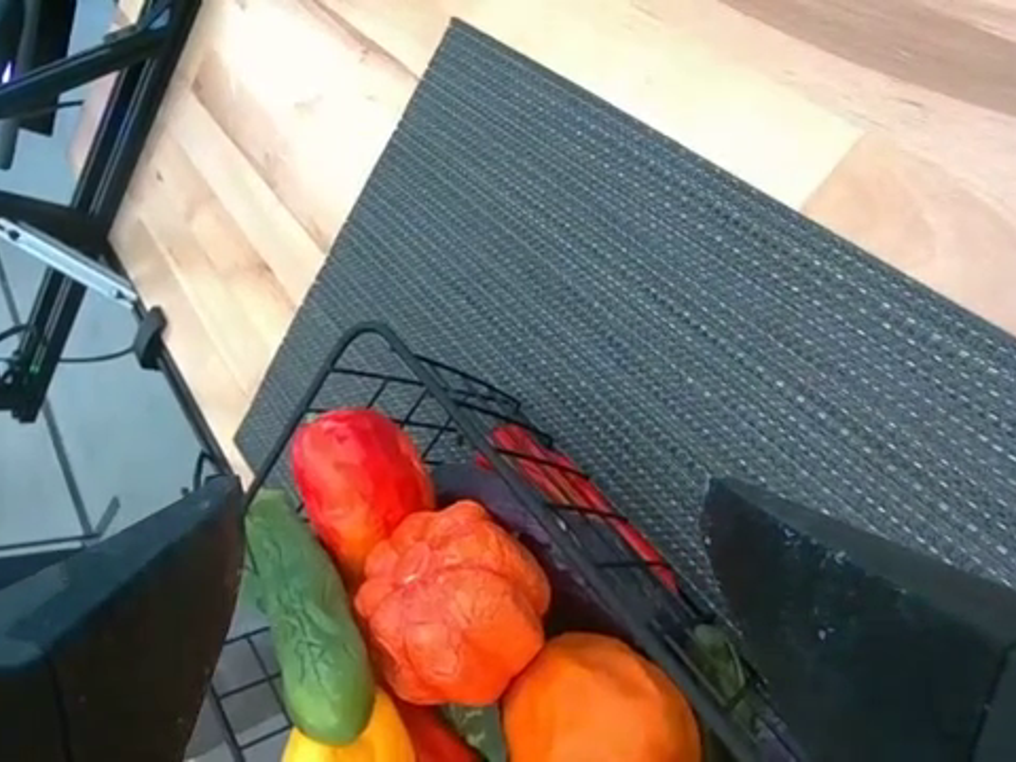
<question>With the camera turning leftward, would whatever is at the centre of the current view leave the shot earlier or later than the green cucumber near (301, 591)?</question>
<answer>Earlier.</answer>
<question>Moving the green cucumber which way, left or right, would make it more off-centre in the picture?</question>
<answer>Left.</answer>
